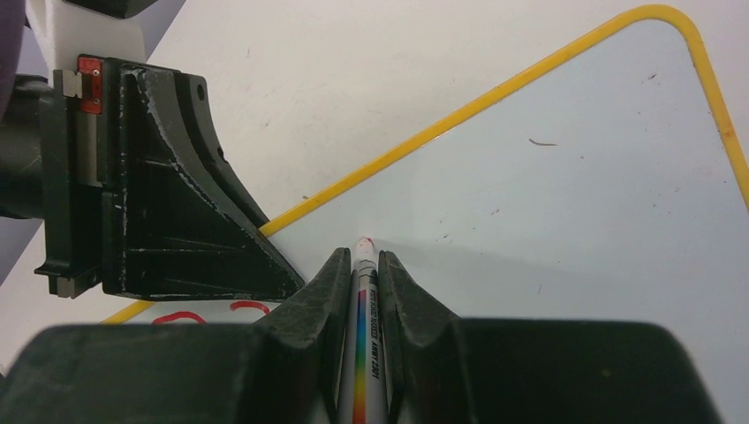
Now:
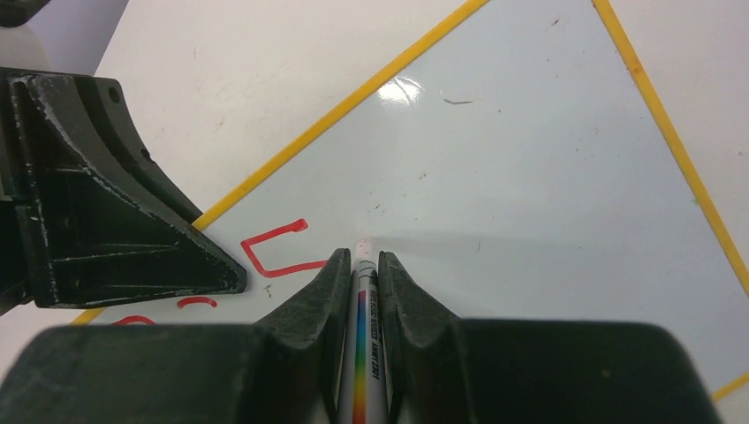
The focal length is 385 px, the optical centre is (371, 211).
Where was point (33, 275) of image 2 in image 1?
[106, 261]
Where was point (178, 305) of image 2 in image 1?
[231, 307]
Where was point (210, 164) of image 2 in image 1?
[251, 163]
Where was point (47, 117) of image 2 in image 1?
[149, 111]
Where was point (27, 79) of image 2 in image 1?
[138, 73]
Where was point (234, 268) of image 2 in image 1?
[294, 279]
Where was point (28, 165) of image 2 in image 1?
[124, 155]
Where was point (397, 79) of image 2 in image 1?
[484, 113]
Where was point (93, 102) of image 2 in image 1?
[184, 99]
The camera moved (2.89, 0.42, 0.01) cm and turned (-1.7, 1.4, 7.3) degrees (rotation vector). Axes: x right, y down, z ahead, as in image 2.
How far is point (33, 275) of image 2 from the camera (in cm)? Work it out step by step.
Match in image 1: (106, 261)
Lens distortion: small
Corrected for the turn = (106, 261) rotated by (1.7, -1.4, -7.3) degrees = (101, 284)
Disparity in x = 101 - 33 = 68 px
Pixels from centre = 101 - 371 = -270 px
Depth = (focal length × move right - pixels from centre × move ahead) / disparity = (385 × 2.89 - (-270) × 0.01) / 68 = (1112.65 - (-2.7)) / 68 = 1115.35 / 68 = 16.4 cm
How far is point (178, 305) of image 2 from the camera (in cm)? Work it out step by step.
Match in image 1: (231, 307)
Lens distortion: small
Corrected for the turn = (231, 307) rotated by (1.7, -1.4, -7.3) degrees = (234, 313)
Disparity in x = 234 - 178 = 56 px
Pixels from centre = 234 - 371 = -137 px
Depth = (focal length × move right - pixels from centre × move ahead) / disparity = (385 × 2.89 - (-137) × 0.01) / 56 = (1112.65 - (-1.37)) / 56 = 1114.02 / 56 = 19.9 cm
